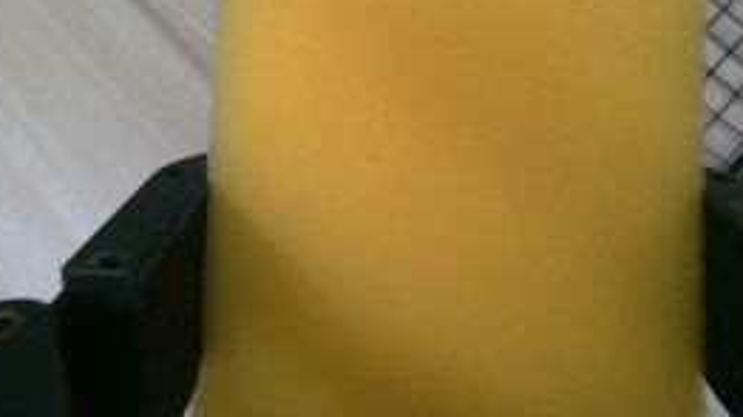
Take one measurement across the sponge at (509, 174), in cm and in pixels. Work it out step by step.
True span ~ 6.6 cm
Edge pixels: (211, 174), (701, 174)
Span in pixels = 701 - 211 = 490 px
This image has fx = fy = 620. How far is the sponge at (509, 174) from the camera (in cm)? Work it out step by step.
Distance from the camera = focal length * true span / span in pixels = 620 * 6.6 / 490 = 8.4 cm
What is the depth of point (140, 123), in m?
0.242
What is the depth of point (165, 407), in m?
0.072
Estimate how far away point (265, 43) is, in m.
0.083
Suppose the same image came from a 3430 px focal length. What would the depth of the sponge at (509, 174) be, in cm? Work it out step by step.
Distance from the camera = focal length * true span / span in pixels = 3430 * 6.6 / 490 = 46.2 cm
